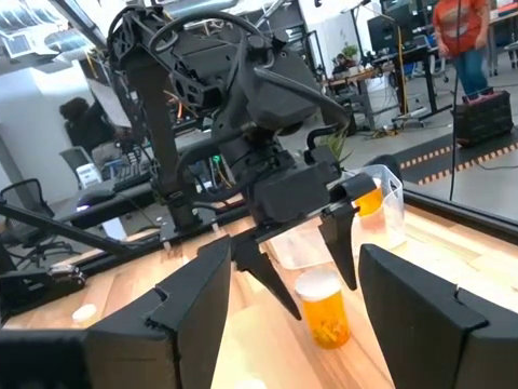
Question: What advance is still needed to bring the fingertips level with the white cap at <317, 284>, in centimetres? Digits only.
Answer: 19.2

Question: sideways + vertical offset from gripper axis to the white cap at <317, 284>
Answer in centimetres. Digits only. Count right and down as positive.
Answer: +3.9, +14.4

